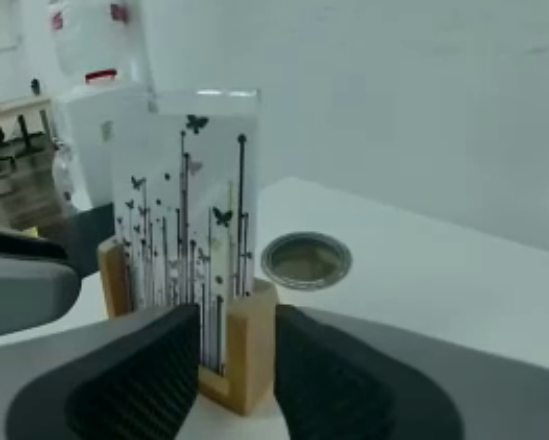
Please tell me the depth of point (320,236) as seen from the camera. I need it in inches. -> 11.1 inches.
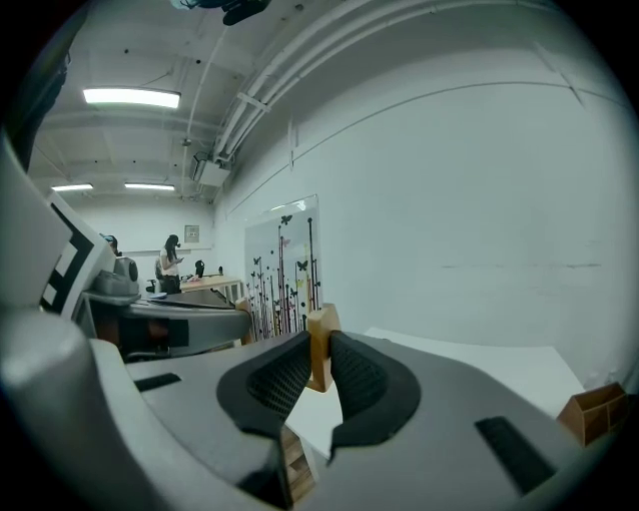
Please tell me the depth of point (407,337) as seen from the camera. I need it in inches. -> 24.2 inches.
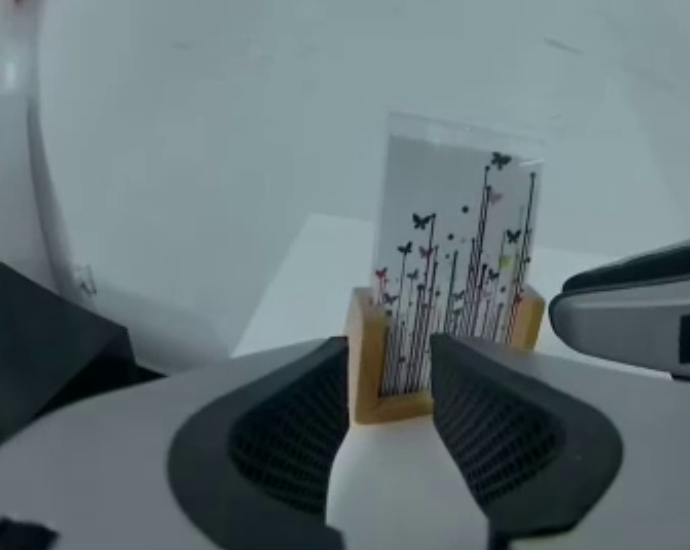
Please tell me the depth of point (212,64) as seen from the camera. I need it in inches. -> 17.9 inches.
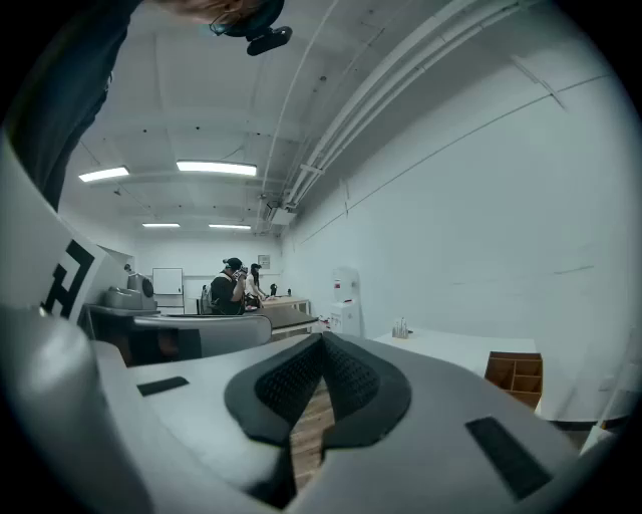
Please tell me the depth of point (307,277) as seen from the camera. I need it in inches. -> 138.3 inches.
